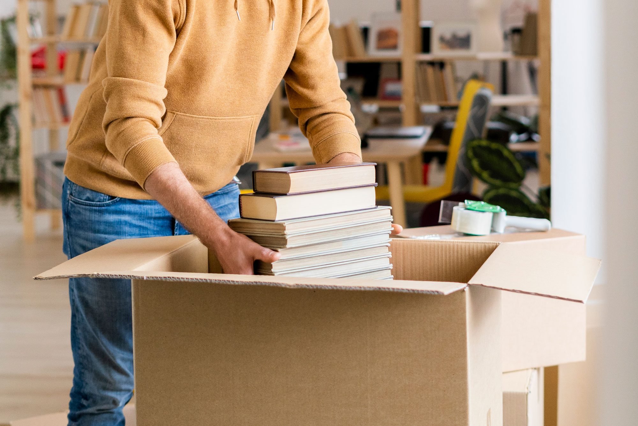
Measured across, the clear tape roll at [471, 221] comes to 0.05 m.
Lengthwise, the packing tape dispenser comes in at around 0.23 m.
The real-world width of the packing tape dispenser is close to 0.06 m.
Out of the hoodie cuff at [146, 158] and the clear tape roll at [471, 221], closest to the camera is the hoodie cuff.
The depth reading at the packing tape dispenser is 2.12 m.
